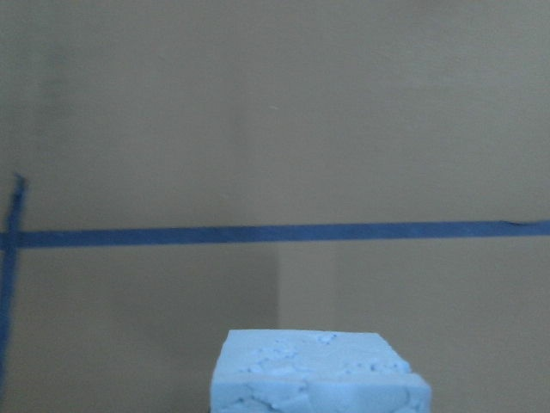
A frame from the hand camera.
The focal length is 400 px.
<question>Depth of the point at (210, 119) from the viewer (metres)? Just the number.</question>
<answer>0.248</answer>
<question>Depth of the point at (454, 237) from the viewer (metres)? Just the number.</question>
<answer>0.247</answer>
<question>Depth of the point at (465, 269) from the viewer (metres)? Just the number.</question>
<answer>0.245</answer>
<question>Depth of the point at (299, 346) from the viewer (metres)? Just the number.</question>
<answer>0.146</answer>
